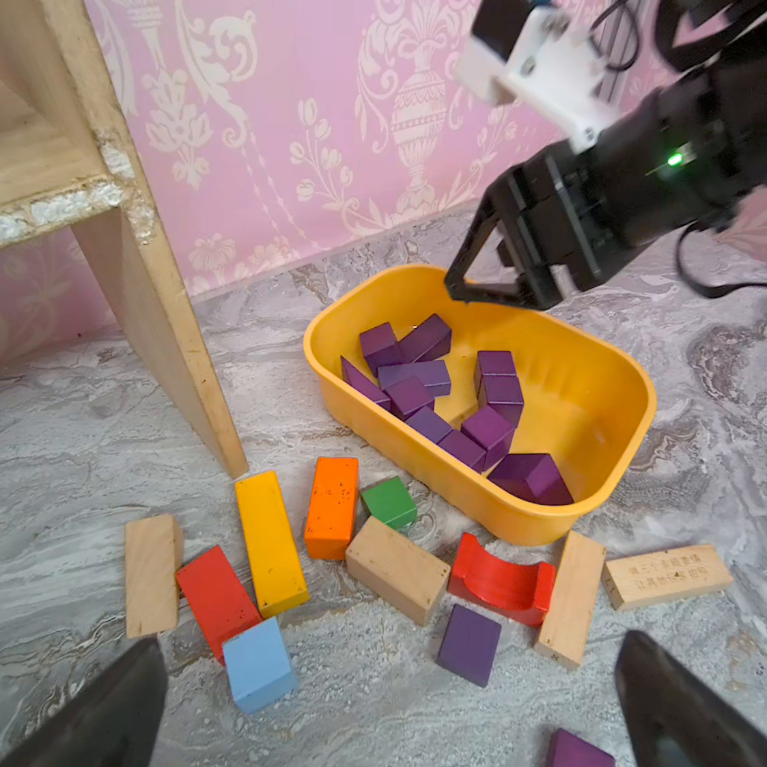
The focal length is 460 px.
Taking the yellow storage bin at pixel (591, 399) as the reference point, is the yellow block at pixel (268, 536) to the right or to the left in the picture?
left
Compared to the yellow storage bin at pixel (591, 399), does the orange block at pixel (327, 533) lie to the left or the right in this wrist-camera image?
left
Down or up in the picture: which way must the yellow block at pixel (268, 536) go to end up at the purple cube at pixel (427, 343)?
up
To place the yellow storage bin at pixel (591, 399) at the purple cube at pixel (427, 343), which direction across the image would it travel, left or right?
left
